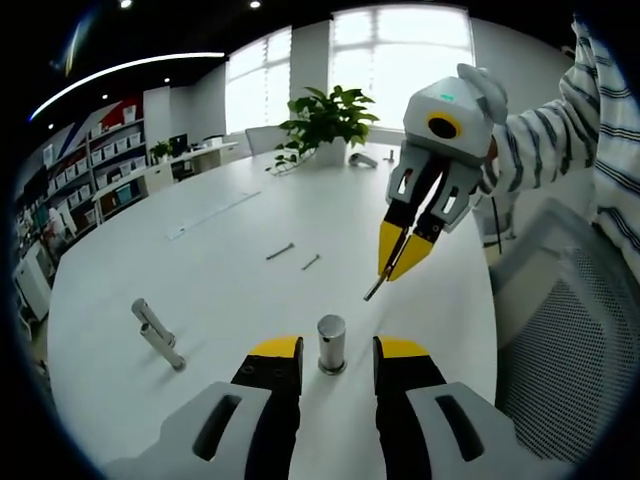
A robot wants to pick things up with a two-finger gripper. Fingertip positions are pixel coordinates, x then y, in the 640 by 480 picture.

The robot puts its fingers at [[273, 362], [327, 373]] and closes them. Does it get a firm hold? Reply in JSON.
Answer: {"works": false, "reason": "slips"}

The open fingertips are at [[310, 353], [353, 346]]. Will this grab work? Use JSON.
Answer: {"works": true}

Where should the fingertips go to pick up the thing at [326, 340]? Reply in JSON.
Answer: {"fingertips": [[305, 345], [356, 346]]}

